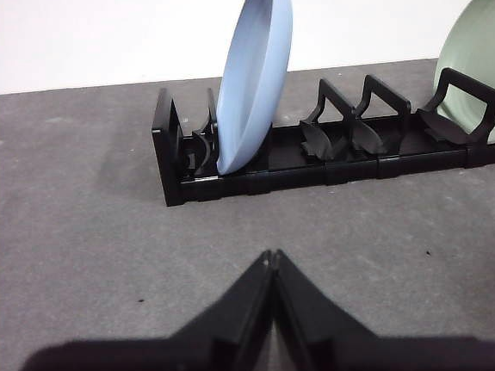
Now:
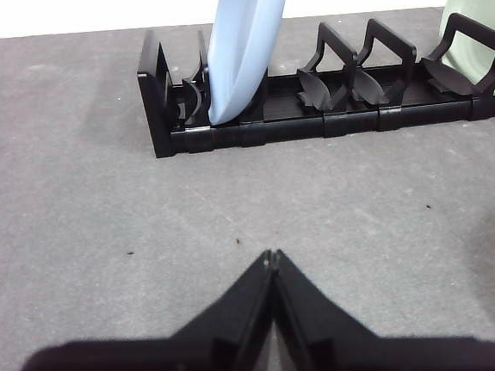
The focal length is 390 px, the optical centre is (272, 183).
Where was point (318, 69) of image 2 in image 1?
[320, 120]
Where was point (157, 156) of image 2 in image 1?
[168, 204]
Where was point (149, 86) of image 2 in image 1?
[162, 139]
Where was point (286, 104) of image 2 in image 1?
[290, 154]
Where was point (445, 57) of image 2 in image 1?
[440, 107]
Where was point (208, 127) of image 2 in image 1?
[216, 177]
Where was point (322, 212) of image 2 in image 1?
[325, 258]
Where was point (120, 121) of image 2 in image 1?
[133, 171]
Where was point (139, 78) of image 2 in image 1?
[154, 133]
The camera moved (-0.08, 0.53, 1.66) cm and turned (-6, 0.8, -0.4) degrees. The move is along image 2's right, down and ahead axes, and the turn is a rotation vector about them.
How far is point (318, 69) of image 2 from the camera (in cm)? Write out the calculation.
In image 1: (320, 120)
Lens distortion: small
Without the rotation = (320, 120) rotated by (6, -0.8, 0.4) degrees = (316, 78)
Shift in y = 78 − 69 = 9 px, too small to triangulate
Depth by eye ≈ 50.9 cm
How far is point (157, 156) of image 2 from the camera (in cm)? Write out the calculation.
In image 1: (168, 204)
Lens distortion: small
Without the rotation = (168, 204) rotated by (6, -0.8, 0.4) degrees = (162, 162)
Shift in y = 162 − 156 = 6 px, too small to triangulate
Depth by eye ≈ 35.3 cm
